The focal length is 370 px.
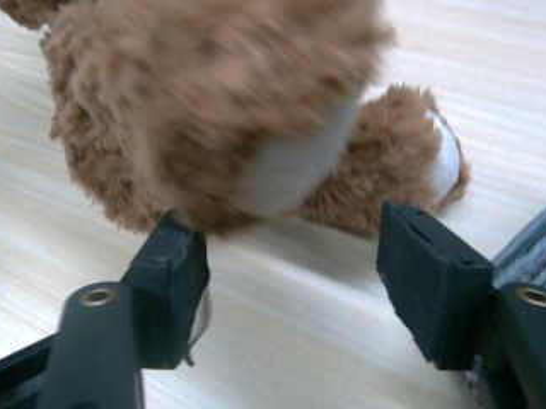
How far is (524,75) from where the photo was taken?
0.264m

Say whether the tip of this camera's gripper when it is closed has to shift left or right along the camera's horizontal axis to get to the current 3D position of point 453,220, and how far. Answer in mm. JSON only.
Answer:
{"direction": "right", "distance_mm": 95}

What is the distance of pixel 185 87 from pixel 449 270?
0.204 ft

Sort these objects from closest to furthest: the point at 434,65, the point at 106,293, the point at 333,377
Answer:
the point at 106,293
the point at 333,377
the point at 434,65

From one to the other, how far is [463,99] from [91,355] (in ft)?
0.893

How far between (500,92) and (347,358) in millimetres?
208

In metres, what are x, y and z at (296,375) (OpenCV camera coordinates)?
(0.011, 0.081, 0.175)

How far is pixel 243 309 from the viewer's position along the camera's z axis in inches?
7.49

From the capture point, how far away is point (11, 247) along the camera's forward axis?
0.698ft

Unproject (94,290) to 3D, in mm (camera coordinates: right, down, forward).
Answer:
(-32, 16, 66)

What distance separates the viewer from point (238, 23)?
7.0cm

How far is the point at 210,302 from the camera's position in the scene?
193mm

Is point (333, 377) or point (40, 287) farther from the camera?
point (40, 287)

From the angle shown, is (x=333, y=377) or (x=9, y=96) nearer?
(x=333, y=377)

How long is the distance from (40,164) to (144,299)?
0.223m

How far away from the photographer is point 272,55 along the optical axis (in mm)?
70

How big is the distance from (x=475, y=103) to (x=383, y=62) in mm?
70

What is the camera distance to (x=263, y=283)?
19.7 cm

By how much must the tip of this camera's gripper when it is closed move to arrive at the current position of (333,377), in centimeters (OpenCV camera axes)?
(2.3, 7.4, 6.1)

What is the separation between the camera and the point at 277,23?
0.230 ft

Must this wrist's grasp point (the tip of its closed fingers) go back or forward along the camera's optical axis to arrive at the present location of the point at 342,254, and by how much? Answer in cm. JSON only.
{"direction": "forward", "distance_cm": 9.0}

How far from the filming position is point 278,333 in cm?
18.4

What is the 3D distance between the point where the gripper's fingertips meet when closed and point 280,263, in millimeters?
93

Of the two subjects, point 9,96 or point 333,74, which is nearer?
point 333,74

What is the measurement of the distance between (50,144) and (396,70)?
0.252 metres

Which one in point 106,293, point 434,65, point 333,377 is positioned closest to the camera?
point 106,293

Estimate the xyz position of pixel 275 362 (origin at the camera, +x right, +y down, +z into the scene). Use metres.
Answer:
(0.001, 0.076, 0.178)
